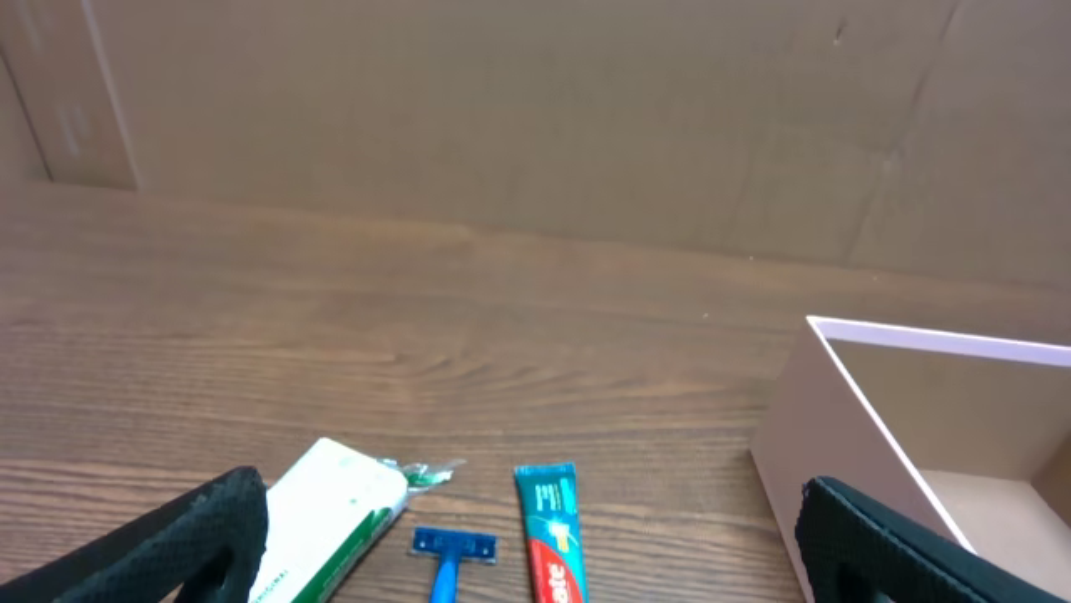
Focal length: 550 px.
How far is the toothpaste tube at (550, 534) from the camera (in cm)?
27.0
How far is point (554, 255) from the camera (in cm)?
57.4
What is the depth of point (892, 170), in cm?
57.6
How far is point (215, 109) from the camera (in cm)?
54.8
